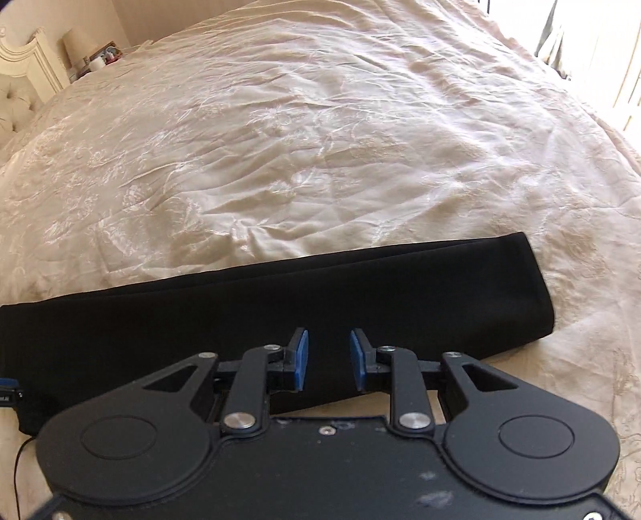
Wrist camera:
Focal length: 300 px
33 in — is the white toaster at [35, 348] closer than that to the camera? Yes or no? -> I'd need a view that shows the white toaster, and this one doesn't.
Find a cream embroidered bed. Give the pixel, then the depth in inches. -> [321, 140], 13.6 in
